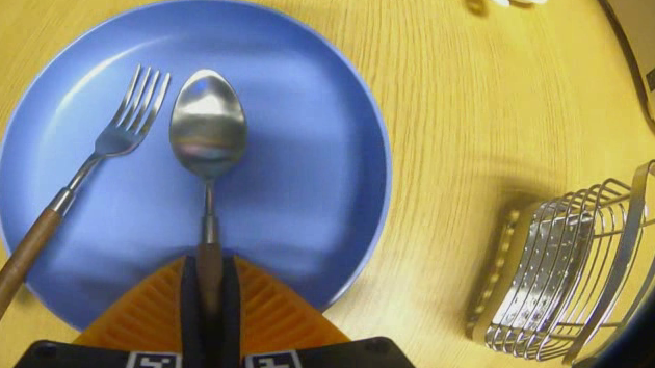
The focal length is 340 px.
Guess how far the spot at 304,46 is from the lens. No need to be exact.
17 cm.
What depth does the camera see the spot at 4,334 at? No need to be exact.
13 cm.
Looking at this photo, what's the depth of the spot at 336,11? No need to be exact.
20 cm.
Tell me the distance from the viewpoint to the spot at 253,115. No need to be exact.
17 cm.
Need the farther of the spot at 292,340 and the spot at 426,120 from the camera.
The spot at 426,120.
So how far away from us is the spot at 26,279 in this picture? No need to be exact.
11 cm.
What is the Euclidean distance between the spot at 26,279 and the spot at 304,46? No need to be exact.
20 cm.
